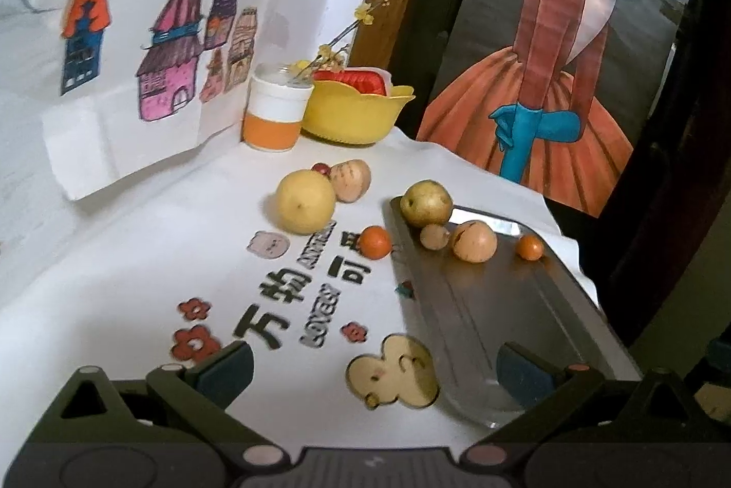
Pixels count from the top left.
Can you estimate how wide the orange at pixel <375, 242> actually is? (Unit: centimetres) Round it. ~3 cm
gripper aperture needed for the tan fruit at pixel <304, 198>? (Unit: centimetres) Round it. ~5 cm
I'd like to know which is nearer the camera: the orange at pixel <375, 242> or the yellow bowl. The orange
